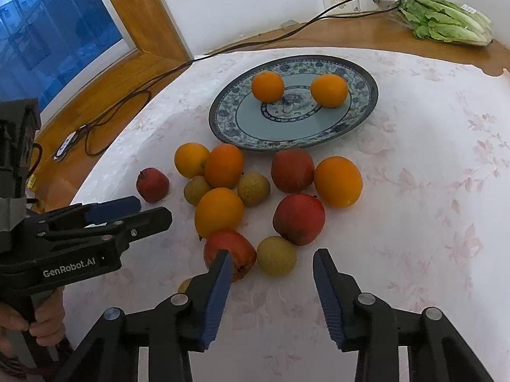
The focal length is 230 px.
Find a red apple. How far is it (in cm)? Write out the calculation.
Location: (300, 216)
Edges: (286, 239), (313, 196)
Apparent size = sqrt((313 - 286)^2 + (239 - 196)^2) = 51 px
True size: about 3.0 cm
Distance from the camera = focal length * true size / apparent size = 230 * 3.0 / 51 = 13.5 cm
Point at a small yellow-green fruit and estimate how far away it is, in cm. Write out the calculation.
Location: (276, 254)
Edges: (256, 256), (296, 256)
Apparent size = 296 - 256 = 40 px
True size: about 2.4 cm
Distance from the camera = focal length * true size / apparent size = 230 * 2.4 / 40 = 13.8 cm
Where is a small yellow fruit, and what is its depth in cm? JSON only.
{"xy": [190, 155], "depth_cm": 18.7}
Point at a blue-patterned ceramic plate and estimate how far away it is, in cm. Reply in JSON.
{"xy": [295, 121], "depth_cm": 21.3}
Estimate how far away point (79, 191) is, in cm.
27.1
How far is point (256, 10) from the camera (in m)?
0.39
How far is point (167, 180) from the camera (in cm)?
20.8
